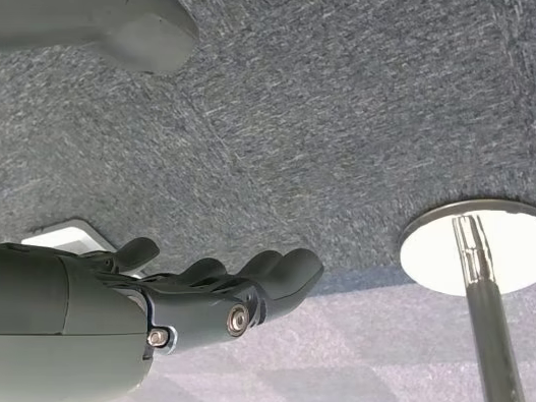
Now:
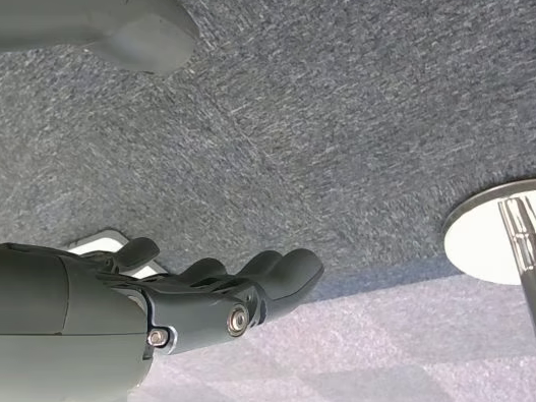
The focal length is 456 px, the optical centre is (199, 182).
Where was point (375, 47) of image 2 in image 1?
[349, 63]
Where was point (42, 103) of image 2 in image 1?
[16, 88]
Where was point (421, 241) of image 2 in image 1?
[379, 250]
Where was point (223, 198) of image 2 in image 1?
[192, 196]
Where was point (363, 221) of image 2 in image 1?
[326, 227]
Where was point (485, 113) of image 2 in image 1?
[446, 134]
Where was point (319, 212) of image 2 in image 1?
[285, 216]
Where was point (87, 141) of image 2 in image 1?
[60, 130]
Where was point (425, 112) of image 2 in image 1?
[391, 129]
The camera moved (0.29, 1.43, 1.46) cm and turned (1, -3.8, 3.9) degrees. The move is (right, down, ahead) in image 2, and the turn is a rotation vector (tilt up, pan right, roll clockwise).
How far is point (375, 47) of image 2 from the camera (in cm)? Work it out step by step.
Match in image 1: (349, 63)
Lens distortion: small
Without the rotation = (349, 63) rotated by (-1, 3.8, -3.9) degrees = (374, 58)
Disparity in y = 58 - 47 = 11 px
Pixels from centre = 58 - 182 = -124 px
Depth = (focal length * move down - pixels from centre * move ahead) / disparity = (456 * 1.43 - (-124) * 1.46) / 11 = (652.08 - (-181.04)) / 11 = 833.12 / 11 = 75.7 cm
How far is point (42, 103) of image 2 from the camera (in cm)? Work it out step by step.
Match in image 1: (16, 88)
Lens distortion: small
Without the rotation = (16, 88) rotated by (-1, 3.8, -3.9) degrees = (45, 110)
Disparity in y = 110 - 103 = 7 px, too small to triangulate
Estimated depth ~ 105.2 cm
